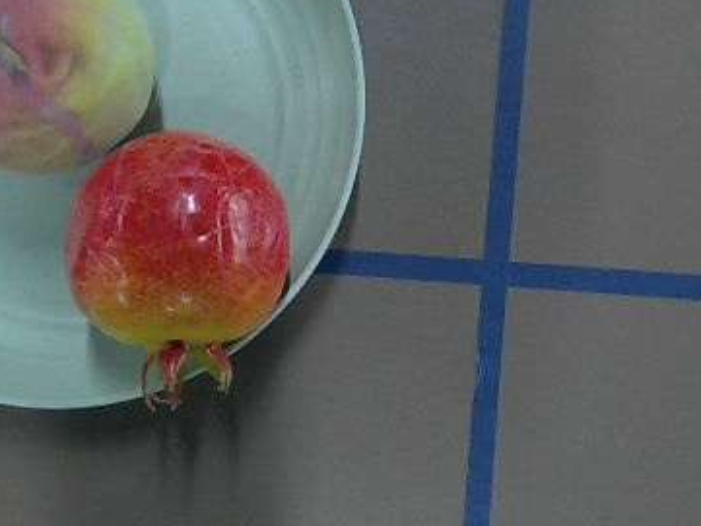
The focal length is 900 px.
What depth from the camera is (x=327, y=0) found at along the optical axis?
0.344m

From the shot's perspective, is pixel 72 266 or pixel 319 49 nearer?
pixel 72 266

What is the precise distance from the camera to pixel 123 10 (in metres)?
0.310

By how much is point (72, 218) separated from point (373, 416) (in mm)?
141

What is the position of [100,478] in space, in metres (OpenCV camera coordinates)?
(-0.101, 0.087, 0.355)

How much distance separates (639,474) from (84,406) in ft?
0.713

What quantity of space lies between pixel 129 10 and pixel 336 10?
0.078 meters

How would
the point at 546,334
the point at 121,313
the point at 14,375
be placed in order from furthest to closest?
the point at 546,334 > the point at 14,375 > the point at 121,313

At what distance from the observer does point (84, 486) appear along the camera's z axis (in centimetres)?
35.5

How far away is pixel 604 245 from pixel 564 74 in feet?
0.230

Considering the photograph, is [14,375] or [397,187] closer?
[14,375]

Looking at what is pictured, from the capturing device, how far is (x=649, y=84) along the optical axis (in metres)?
0.365

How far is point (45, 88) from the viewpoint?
0.292 m

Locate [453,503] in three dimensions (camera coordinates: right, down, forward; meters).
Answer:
(0.041, 0.096, 0.357)

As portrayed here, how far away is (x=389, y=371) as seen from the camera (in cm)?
35.9

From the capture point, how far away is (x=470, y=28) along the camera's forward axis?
36.5cm

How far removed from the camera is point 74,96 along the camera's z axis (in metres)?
0.297

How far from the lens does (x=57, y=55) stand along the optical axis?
29.2 centimetres

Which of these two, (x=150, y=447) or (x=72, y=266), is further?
(x=150, y=447)

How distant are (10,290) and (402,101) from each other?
174 mm

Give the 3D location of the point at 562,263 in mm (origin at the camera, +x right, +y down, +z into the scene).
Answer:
(84, 0, 361)

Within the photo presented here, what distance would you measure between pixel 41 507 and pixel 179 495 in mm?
56

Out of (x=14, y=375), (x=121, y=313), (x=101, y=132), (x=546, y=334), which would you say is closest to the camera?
(x=121, y=313)
